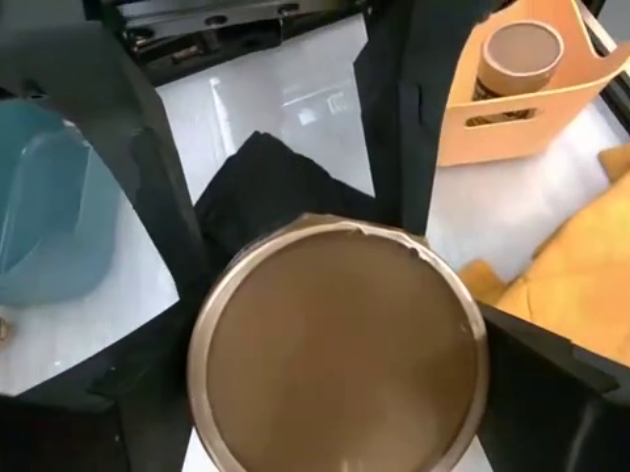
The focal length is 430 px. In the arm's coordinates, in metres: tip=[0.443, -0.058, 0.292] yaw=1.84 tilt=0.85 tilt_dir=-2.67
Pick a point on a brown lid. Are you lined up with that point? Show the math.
Brown lid: at (336, 354)
Where the gripper would land if lowered straight down: (328, 310)
Error right in the picture ≈ 0.003 m
Error up in the picture ≈ -0.014 m
Picture right, in the arm's axes = (cos(yaw), sin(yaw)) = (cos(1.84), sin(1.84)) = (-0.266, 0.964)
Picture up, in the arm's axes = (-sin(yaw), cos(yaw)) = (-0.964, -0.266)
Move = error right · picture right + error up · picture up = 0.003 · (-0.266, 0.964) + (-0.014) · (-0.964, -0.266) = (0.013, 0.007) m
Goal = tip + move = (0.443, -0.058) + (0.013, 0.007) = (0.456, -0.051) m
Length of the move = √(0.013² + 0.007²) = 0.015 m
Lined up (within 0.02 m)? 0.015 < 0.02, so yes
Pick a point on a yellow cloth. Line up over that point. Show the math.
Yellow cloth: at (610, 262)
Where the gripper would land if lowered straight down: (328, 310)
Error right in the picture ≈ 0.191 m
Error up in the picture ≈ 0.099 m
Picture right, in the arm's axes = (cos(yaw), sin(yaw)) = (cos(1.84), sin(1.84)) = (-0.266, 0.964)
Picture up, in the arm's axes = (-sin(yaw), cos(yaw)) = (-0.964, -0.266)
Move = error right · picture right + error up · picture up = 0.191 · (-0.266, 0.964) + 0.099 · (-0.964, -0.266) = (-0.146, 0.158) m
Goal = tip + move = (0.443, -0.058) + (-0.146, 0.158) = (0.297, 0.100) m
Length of the move = √((-0.146)² + 0.158²) = 0.215 m
Already lined up (within 0.02 m)? 0.215 ≥ 0.02, so no
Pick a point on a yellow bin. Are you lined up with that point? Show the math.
Yellow bin: at (519, 112)
Where the gripper would land if lowered straight down: (328, 310)
Error right in the picture ≈ 0.139 m
Error up in the picture ≈ 0.220 m
Picture right, in the arm's axes = (cos(yaw), sin(yaw)) = (cos(1.84), sin(1.84)) = (-0.266, 0.964)
Picture up, in the arm's axes = (-sin(yaw), cos(yaw)) = (-0.964, -0.266)
Move = error right · picture right + error up · picture up = 0.139 · (-0.266, 0.964) + 0.220 · (-0.964, -0.266) = (-0.249, 0.075) m
Goal = tip + move = (0.443, -0.058) + (-0.249, 0.075) = (0.194, 0.017) m
Length of the move = √((-0.249)² + 0.075²) = 0.260 m
Lined up (within 0.02 m)? 0.260 ≥ 0.02, so no
